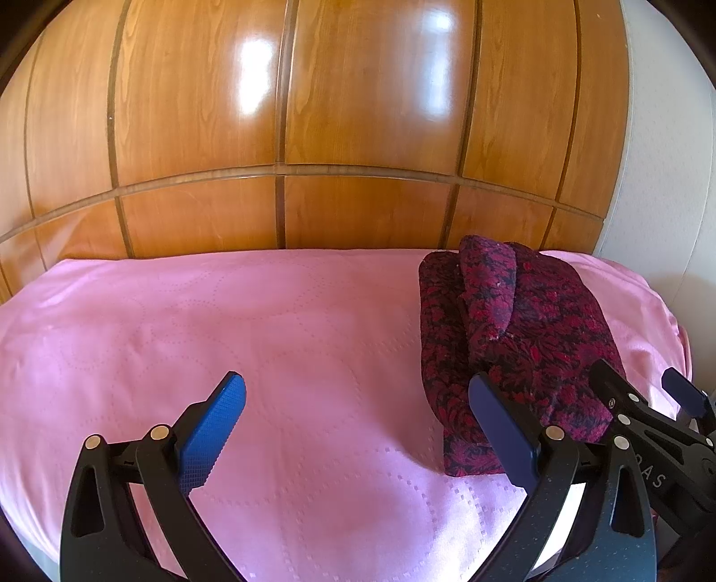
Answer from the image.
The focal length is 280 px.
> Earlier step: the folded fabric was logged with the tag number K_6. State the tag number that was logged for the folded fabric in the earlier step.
K_6
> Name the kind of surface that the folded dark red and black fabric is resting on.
It is resting on a bed covered with a pink spread.
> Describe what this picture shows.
A folded dark red and black floral fabric item lies on a pink-covered bed in front of glossy wooden panelling, with dark gripper jaws with blue pads in the foreground.
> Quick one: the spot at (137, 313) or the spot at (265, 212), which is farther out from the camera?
The spot at (265, 212).
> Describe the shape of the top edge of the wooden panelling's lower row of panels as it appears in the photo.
It appears as a gentle arch, curving downwards towards both sides.
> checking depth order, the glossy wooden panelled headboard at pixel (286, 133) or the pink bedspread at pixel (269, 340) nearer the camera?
The pink bedspread.
